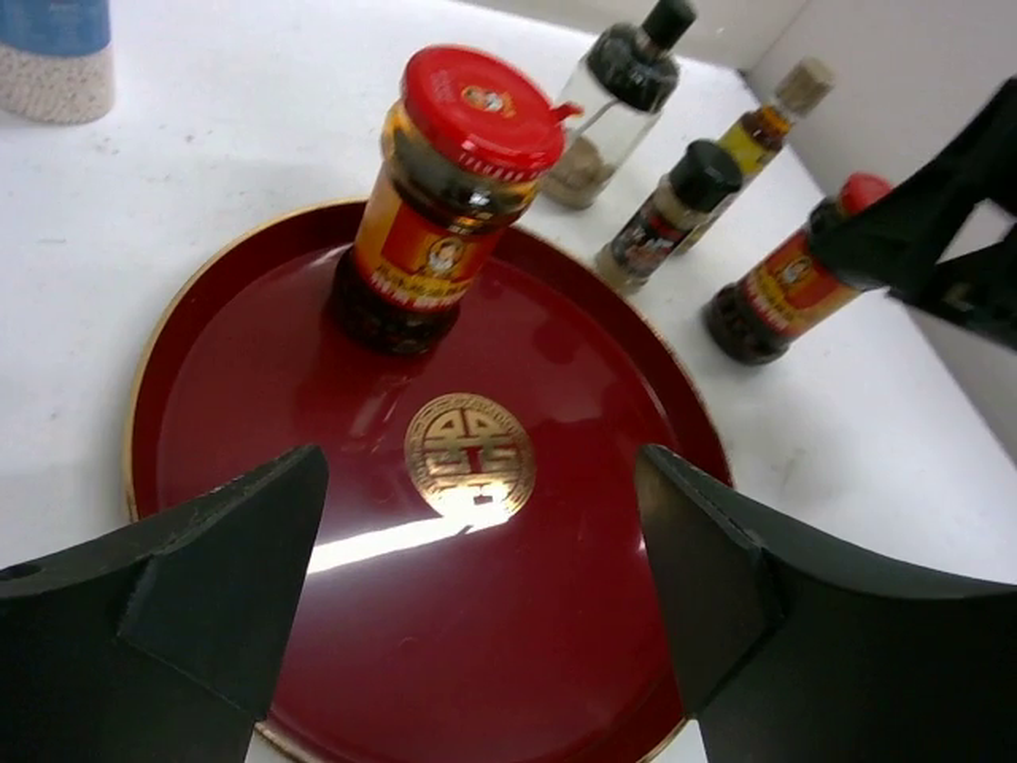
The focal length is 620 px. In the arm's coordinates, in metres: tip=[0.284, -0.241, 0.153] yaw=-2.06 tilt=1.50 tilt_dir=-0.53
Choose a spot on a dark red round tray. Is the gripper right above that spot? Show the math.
Dark red round tray: pixel (479, 623)
Spot straight below the gripper: (339, 606)
Error right in the picture ~ 0.063 m
Error up in the picture ~ -0.001 m
Picture right, in the arm's axes = (cos(yaw), sin(yaw)) = (cos(-2.06), sin(-2.06)) = (-0.470, -0.883)
Picture up, in the arm's axes = (-sin(yaw), cos(yaw)) = (0.883, -0.470)
Move = error right * picture right + error up * picture up = 0.063 * (-0.470, -0.883) + (-0.001) * (0.883, -0.470) = (-0.030, -0.055) m
New position = tip + move = (0.284, -0.241) + (-0.030, -0.055) = (0.254, -0.296) m
Length of the move = sqrt((-0.030)**2 + (-0.055)**2) = 0.063 m
Lined up (within 0.02 m)? 0.063 >= 0.02, so no
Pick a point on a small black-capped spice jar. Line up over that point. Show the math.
Small black-capped spice jar: pixel (704, 178)
Spot straight below the gripper: (339, 606)
Error right in the picture ~ 0.153 m
Error up in the picture ~ 0.232 m
Picture right, in the arm's axes = (cos(yaw), sin(yaw)) = (cos(-2.06), sin(-2.06)) = (-0.470, -0.883)
Picture up, in the arm's axes = (-sin(yaw), cos(yaw)) = (0.883, -0.470)
Move = error right * picture right + error up * picture up = 0.153 * (-0.470, -0.883) + 0.232 * (0.883, -0.470) = (0.133, -0.244) m
New position = tip + move = (0.284, -0.241) + (0.133, -0.244) = (0.417, -0.485) m
Length of the move = sqrt(0.133**2 + (-0.244)**2) = 0.278 m
Already lined up (within 0.02 m)? 0.278 >= 0.02, so no
